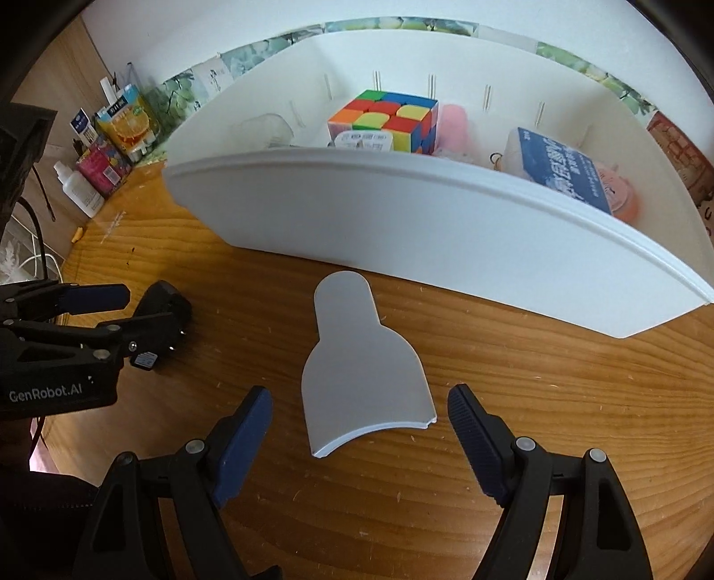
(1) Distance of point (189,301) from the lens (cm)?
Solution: About 17 cm from the camera.
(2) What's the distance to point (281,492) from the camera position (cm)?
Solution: About 12 cm.
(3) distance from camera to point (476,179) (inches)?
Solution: It's roughly 3 in from the lens.
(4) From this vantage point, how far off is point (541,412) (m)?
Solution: It's about 0.12 m away.
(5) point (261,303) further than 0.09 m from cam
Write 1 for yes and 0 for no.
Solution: 1
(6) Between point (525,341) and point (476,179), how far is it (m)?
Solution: 0.10 m or so.
